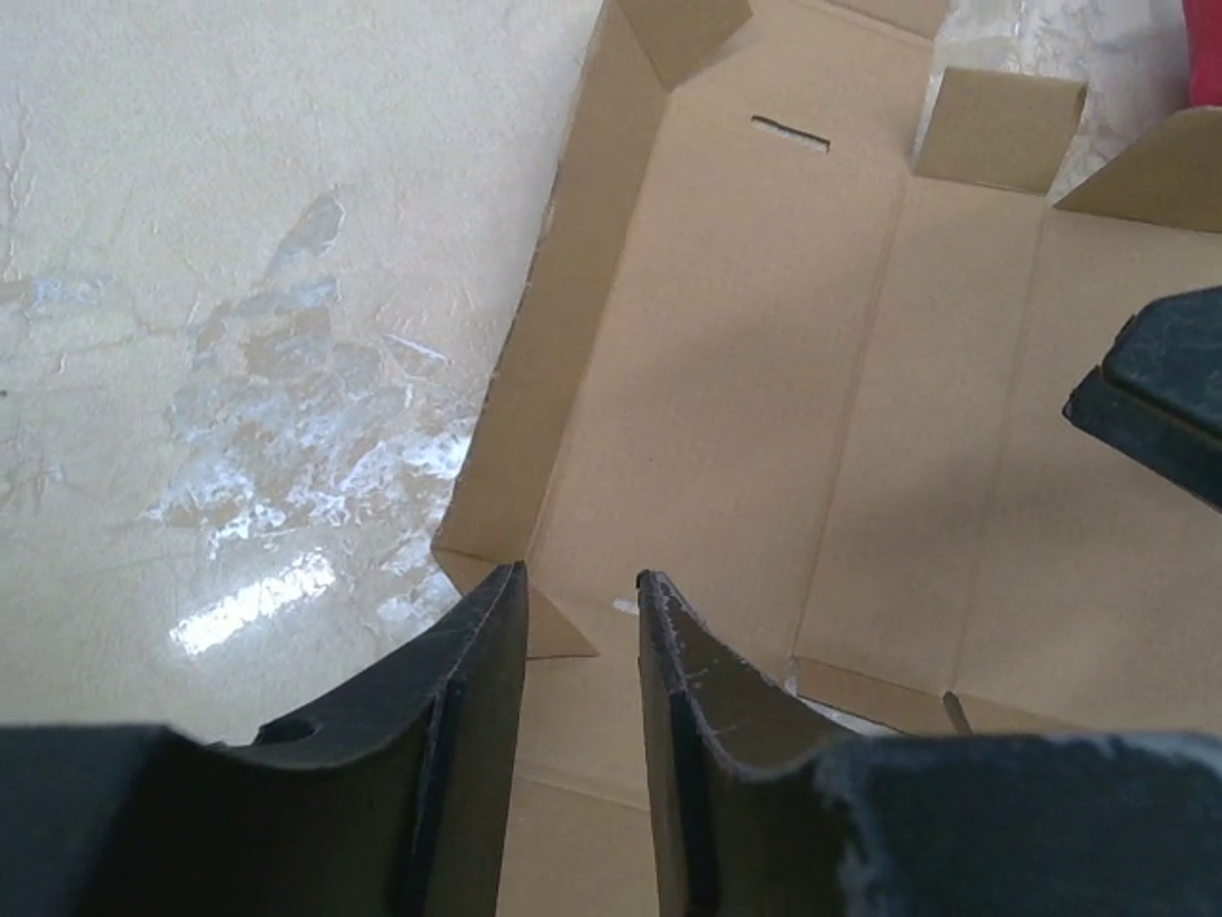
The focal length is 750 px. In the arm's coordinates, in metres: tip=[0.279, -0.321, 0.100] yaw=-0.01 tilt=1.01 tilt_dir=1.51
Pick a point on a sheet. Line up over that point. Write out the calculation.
Sheet: at (764, 383)
Where the gripper would land: (569, 589)
Gap right in the picture ≈ 0.064 m
Gap up in the picture ≈ 0.069 m
Picture right, in the arm's axes = (cos(yaw), sin(yaw)) = (cos(-0.01), sin(-0.01)) = (1.000, -0.010)
Picture up, in the arm's axes = (-sin(yaw), cos(yaw)) = (0.010, 1.000)
Move = gap right · picture right + gap up · picture up = 0.064 · (1.000, -0.010) + 0.069 · (0.010, 1.000) = (0.065, 0.068) m
New position = tip + move = (0.279, -0.321) + (0.065, 0.068) = (0.344, -0.253) m
Length of the move = √(0.065² + 0.068²) = 0.094 m
Lined up to begin with (within 0.02 m)? 0.094 ≥ 0.02, so no
